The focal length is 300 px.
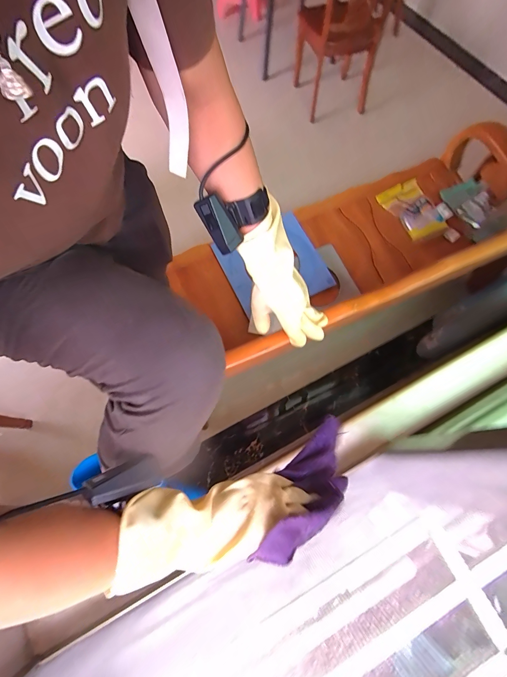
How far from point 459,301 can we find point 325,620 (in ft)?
4.168

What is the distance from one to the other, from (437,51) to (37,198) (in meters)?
2.691

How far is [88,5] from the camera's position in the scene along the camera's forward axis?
0.174 metres

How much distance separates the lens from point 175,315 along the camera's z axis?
1.051 ft

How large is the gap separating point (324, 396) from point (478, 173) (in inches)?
48.86

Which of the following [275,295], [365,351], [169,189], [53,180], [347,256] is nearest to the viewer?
[53,180]

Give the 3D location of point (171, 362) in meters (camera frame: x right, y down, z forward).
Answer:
(-0.082, 0.024, 0.302)

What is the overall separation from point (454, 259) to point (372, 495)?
56.4 cm

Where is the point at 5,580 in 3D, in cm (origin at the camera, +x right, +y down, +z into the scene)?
(-16.5, 16.0, 20.1)

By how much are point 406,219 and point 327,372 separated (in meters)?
0.861

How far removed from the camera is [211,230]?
1.235 ft

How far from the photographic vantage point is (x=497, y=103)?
2.000m

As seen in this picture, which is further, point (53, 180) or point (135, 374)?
point (135, 374)

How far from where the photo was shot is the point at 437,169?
54.05 inches

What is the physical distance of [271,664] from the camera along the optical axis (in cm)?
64.5

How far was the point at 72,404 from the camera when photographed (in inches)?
61.69

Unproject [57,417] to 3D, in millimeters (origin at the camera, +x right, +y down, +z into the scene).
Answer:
(-953, 383, 1480)

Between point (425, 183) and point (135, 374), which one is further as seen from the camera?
point (425, 183)

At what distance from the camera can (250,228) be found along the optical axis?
0.404 m

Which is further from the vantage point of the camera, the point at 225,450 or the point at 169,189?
the point at 225,450

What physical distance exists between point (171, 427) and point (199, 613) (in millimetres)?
548

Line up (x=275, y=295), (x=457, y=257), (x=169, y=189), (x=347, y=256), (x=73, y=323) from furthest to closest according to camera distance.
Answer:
(x=347, y=256)
(x=457, y=257)
(x=169, y=189)
(x=275, y=295)
(x=73, y=323)

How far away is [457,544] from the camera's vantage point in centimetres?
58.9
